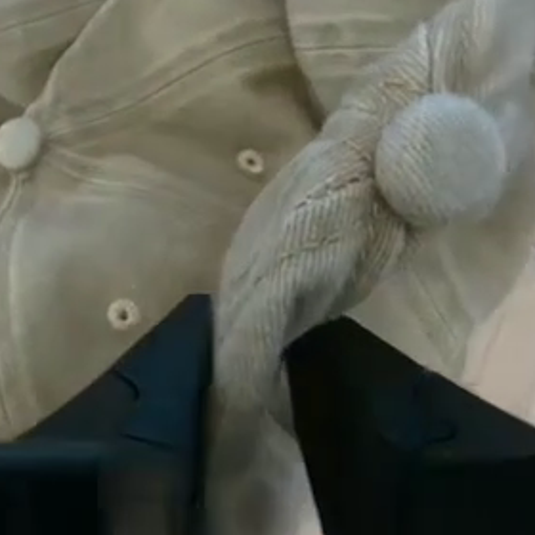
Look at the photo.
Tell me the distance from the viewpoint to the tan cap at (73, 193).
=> 7.2 inches.
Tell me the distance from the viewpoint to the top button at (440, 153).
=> 3.5 inches.
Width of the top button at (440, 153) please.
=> 0.8 inches.
